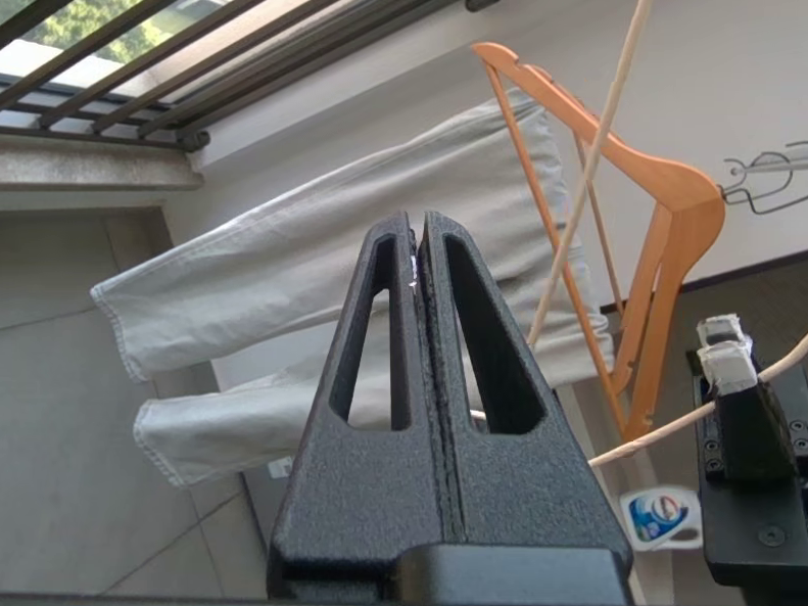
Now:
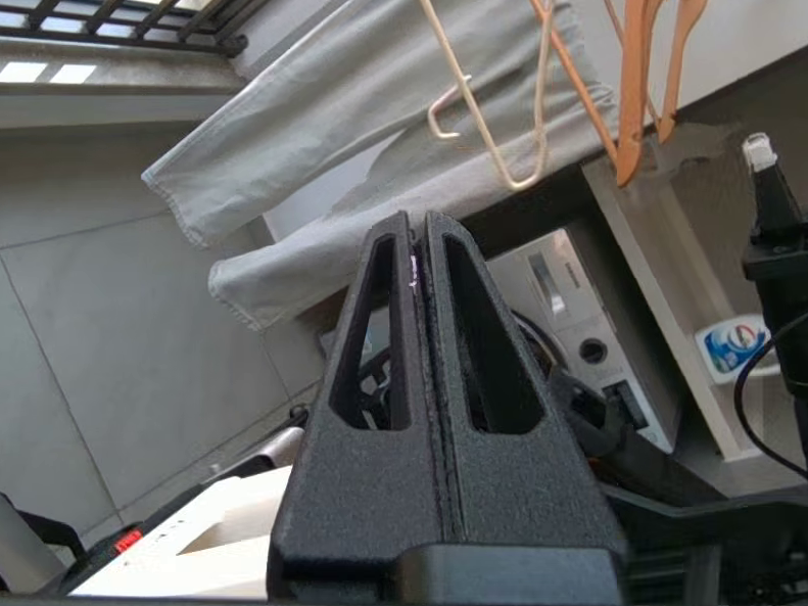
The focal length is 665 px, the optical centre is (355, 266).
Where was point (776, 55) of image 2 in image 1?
[739, 265]
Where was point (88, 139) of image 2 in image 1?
[15, 223]
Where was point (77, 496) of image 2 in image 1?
out of view
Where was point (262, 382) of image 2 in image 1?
[172, 503]
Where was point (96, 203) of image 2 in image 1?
[15, 298]
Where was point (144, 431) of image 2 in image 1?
[35, 571]
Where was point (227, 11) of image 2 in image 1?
[192, 113]
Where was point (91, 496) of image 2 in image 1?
out of view
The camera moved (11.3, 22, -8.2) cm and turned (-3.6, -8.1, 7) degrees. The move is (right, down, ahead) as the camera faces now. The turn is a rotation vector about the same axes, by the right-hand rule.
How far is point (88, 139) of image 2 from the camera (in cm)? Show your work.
In image 1: (15, 223)
Lens distortion: small
Corrected for the turn = (15, 223) rotated by (3.6, 8.1, -7) degrees = (120, 219)
Disparity in y = 219 − 139 = 80 px
Pixels from centre = 219 − 266 = -47 px
Depth = (focal length × move down − pixels from centre × move ahead) / disparity = (665 × 22 − (-47) × (-8.2)) / 80 = (14630 − 385.4) / 80 = 14244.6 / 80 = 178.1 cm
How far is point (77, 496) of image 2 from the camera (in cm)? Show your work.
In image 1: out of view, so can't triangulate
Depth by eye ≈ 140.1 cm
